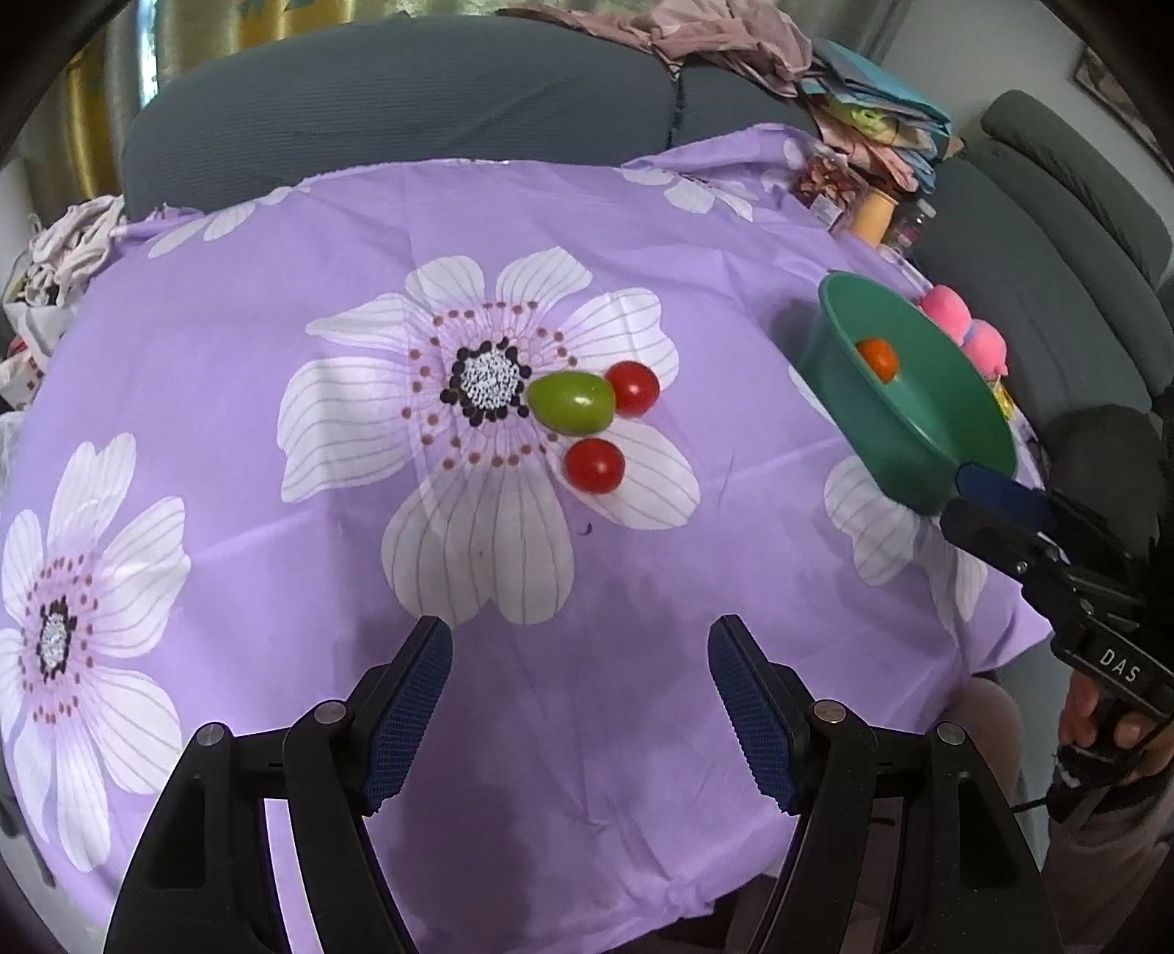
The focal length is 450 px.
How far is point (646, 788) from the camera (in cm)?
14.3
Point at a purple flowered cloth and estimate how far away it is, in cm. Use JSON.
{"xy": [283, 448], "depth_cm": 17.7}
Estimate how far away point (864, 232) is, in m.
0.592
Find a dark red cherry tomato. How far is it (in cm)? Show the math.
Position in the image: (593, 465)
Edge pixels: (563, 465), (625, 465)
Size in the image = 625 - 563 = 62 px
Actual size ≈ 2.9 cm
Depth = focal length × actual size / size in the image = 450 × 2.9 / 62 = 21.0 cm
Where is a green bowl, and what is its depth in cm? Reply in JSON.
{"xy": [935, 419], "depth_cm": 31.7}
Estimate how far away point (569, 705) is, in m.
0.167
